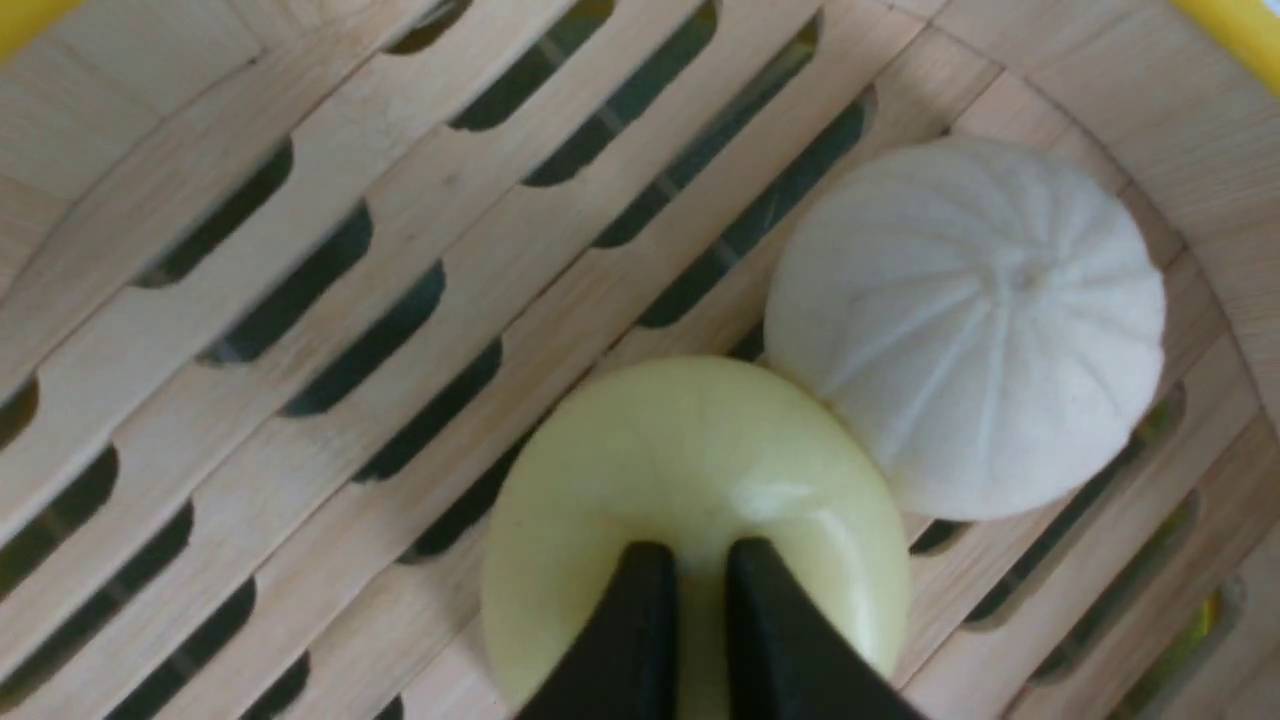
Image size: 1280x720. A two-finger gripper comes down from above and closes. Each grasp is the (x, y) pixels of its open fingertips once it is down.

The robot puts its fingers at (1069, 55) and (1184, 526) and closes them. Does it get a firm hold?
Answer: No

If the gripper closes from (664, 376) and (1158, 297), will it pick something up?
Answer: Yes

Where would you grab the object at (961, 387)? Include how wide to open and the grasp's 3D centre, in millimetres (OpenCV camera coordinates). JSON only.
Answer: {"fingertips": [[865, 91], [972, 579]], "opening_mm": 75, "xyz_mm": [39, -6, 137]}

